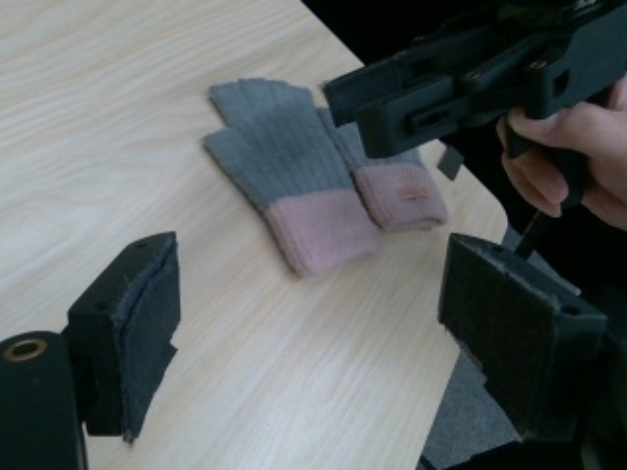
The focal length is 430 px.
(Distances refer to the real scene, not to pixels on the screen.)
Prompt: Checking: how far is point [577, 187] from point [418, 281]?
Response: 0.127 metres

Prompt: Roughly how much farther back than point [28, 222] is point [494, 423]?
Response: 1.004 metres

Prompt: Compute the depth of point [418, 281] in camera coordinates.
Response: 0.329 metres

